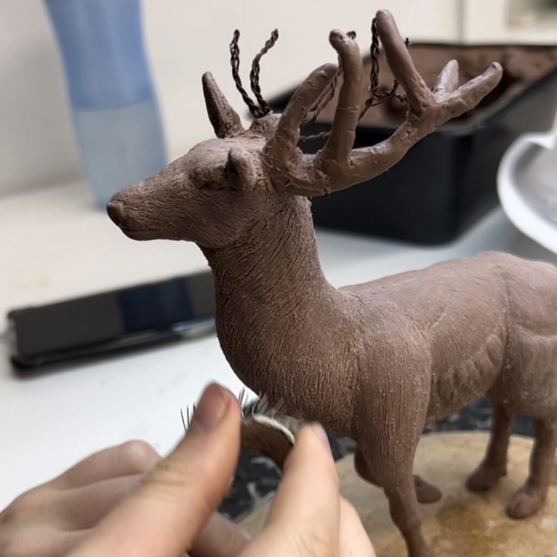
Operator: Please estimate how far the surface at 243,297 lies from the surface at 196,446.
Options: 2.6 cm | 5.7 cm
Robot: 5.7 cm
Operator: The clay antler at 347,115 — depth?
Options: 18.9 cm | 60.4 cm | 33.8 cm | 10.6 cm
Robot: 33.8 cm
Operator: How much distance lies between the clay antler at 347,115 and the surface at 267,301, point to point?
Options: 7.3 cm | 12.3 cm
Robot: 7.3 cm
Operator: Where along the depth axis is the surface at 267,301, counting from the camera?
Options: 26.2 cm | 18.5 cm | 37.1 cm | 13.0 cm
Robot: 37.1 cm
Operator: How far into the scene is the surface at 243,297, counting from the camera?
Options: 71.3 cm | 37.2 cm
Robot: 37.2 cm
